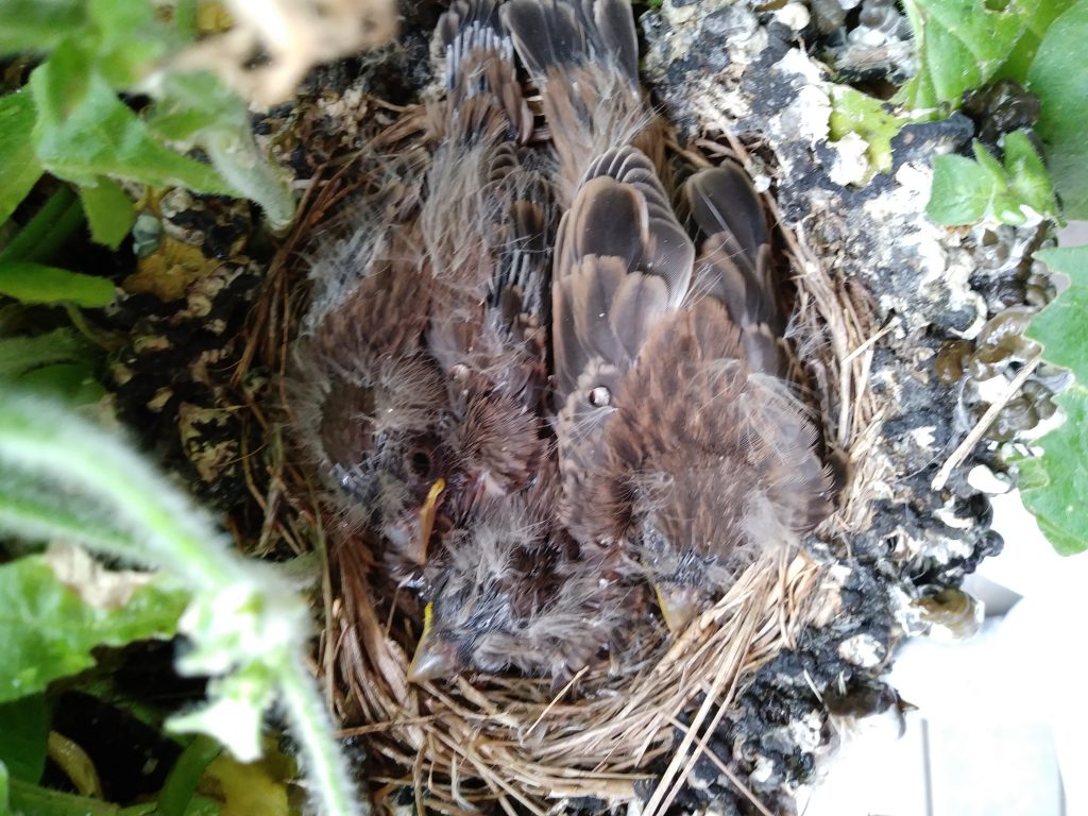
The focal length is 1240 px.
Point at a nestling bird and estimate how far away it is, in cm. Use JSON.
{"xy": [522, 597], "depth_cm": 19.6}
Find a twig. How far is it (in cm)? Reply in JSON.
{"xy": [983, 425], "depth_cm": 16.9}
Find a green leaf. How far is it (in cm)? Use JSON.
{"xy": [101, 132], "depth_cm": 13.5}
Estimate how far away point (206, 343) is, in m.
0.180
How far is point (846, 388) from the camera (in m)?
0.187
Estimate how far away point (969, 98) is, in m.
0.162
